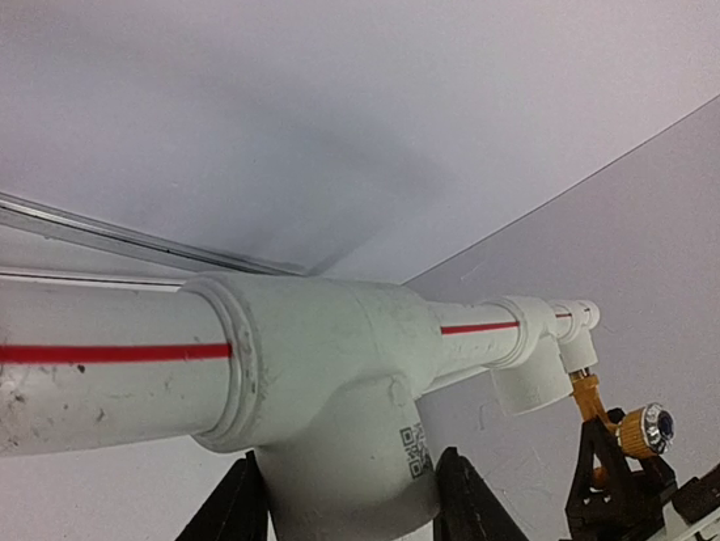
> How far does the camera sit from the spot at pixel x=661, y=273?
60.0 cm
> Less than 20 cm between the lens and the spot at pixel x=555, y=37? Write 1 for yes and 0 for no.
0
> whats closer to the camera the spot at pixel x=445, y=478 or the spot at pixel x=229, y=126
the spot at pixel x=445, y=478
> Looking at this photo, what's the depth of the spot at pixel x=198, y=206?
53.6 cm
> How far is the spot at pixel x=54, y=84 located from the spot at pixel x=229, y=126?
18.7 cm
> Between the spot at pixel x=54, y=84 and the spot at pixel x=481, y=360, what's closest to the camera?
the spot at pixel x=481, y=360
